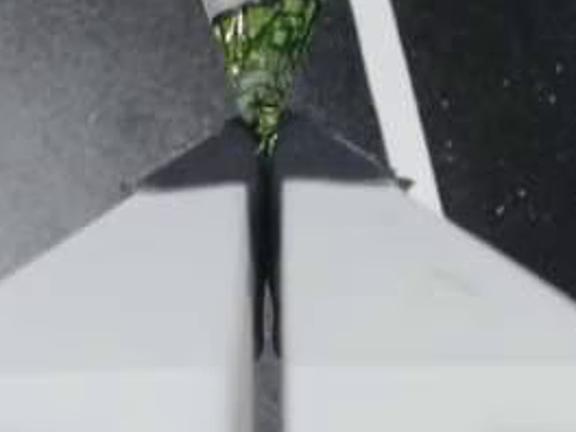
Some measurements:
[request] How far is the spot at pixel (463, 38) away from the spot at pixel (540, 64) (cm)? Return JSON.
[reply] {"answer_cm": 1.9}
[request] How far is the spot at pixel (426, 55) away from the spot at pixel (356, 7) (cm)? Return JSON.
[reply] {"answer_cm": 2.1}
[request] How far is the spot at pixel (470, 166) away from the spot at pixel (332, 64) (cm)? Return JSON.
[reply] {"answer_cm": 4.1}
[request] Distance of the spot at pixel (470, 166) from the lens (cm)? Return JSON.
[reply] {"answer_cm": 32.0}
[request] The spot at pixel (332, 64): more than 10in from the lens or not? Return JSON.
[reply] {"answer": true}
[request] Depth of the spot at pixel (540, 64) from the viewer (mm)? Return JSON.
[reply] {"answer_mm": 320}
